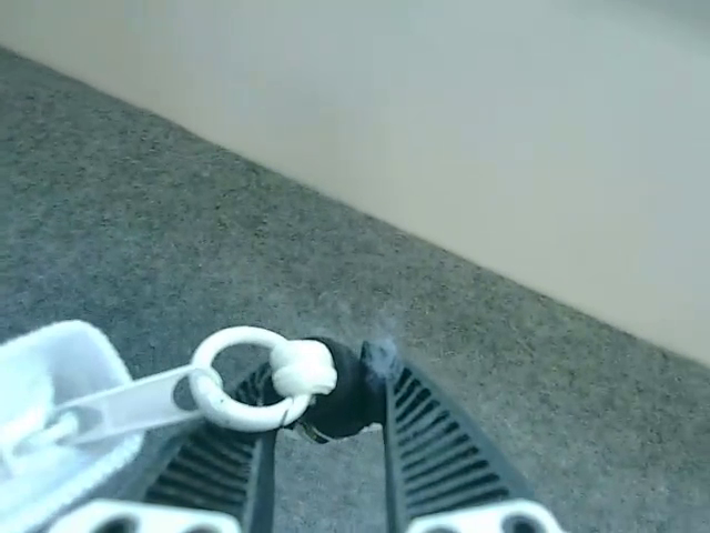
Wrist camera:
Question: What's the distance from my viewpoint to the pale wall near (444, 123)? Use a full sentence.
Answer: From the lens, the pale wall near (444, 123) is about 338 mm away.

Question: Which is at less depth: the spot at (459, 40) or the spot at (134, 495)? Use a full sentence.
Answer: Of the spot at (459, 40) and the spot at (134, 495), the one in front from the camera's view is the spot at (134, 495).

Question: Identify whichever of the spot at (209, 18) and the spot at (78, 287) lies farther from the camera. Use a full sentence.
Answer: From the camera's viewpoint, the farther of the spot at (209, 18) and the spot at (78, 287) is the spot at (209, 18).

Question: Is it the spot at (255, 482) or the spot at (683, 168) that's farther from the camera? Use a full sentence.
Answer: Of the spot at (255, 482) and the spot at (683, 168), the more remote from the camera is the spot at (683, 168).

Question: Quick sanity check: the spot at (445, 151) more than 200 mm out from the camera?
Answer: Yes

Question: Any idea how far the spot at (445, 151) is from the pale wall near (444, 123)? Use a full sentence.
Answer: A string stretched from the spot at (445, 151) to the pale wall near (444, 123) would measure 21 mm.

